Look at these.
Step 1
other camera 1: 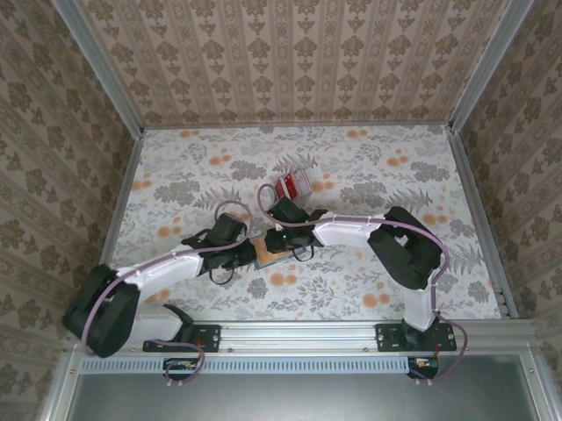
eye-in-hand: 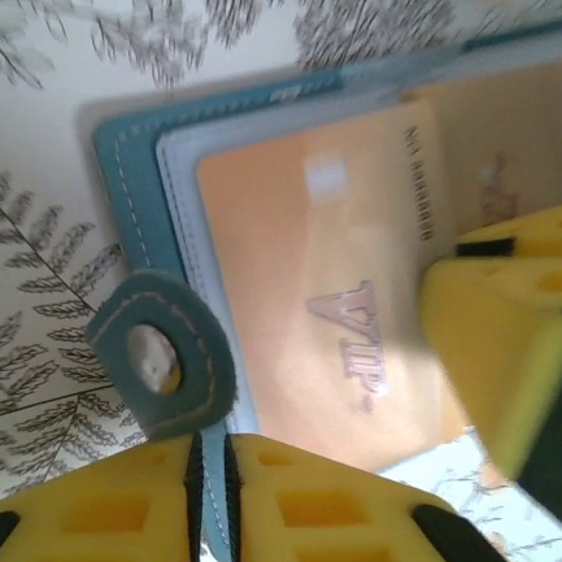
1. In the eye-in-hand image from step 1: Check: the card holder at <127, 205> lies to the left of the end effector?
Yes.
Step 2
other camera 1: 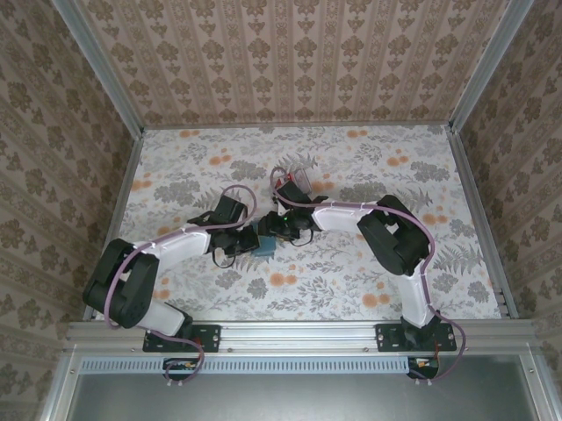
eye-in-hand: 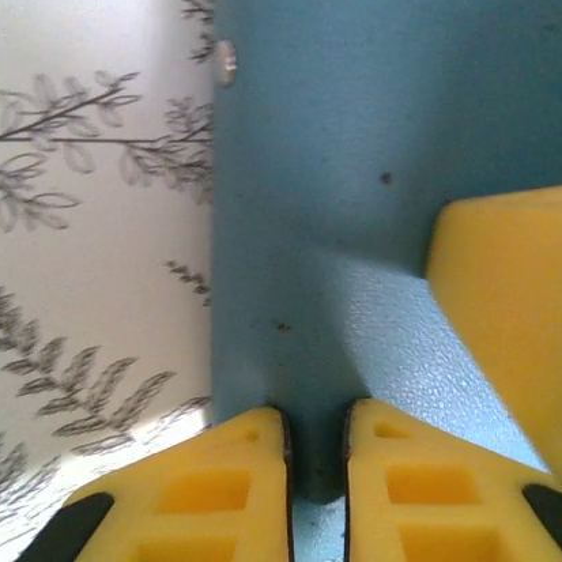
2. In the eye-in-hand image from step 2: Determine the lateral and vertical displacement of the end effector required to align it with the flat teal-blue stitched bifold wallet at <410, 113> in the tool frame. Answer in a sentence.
The planar move that aligns the end effector with the flat teal-blue stitched bifold wallet at <410, 113> is 1.4 cm right and 5.4 cm up.
